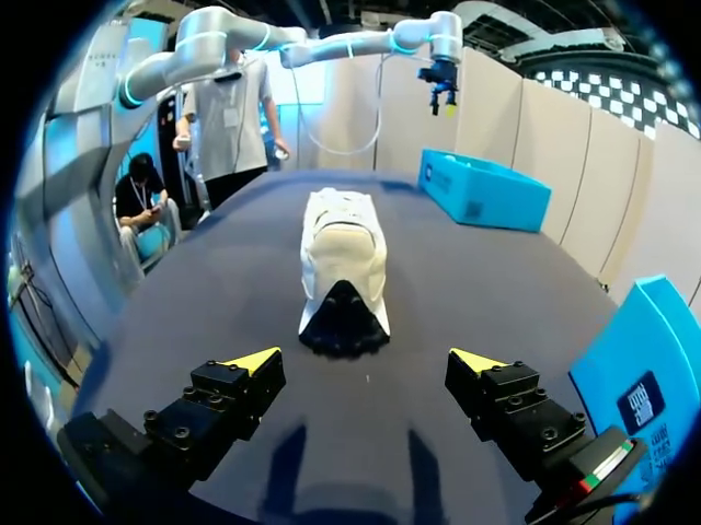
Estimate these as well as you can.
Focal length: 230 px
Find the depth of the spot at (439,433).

Relative to the camera, the spot at (439,433) sits at a depth of 0.149 m.

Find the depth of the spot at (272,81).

Relative to the camera, the spot at (272,81) sits at a depth of 1.331 m.

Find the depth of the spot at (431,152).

Relative to the camera, the spot at (431,152) sits at a depth of 0.648 m.

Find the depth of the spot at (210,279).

Relative to the camera, the spot at (210,279) sits at a depth of 0.295 m.

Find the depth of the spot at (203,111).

Relative to the camera, the spot at (203,111) sits at a depth of 0.702 m.

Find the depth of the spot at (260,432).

Relative to the camera, the spot at (260,432) sits at a depth of 0.140 m.

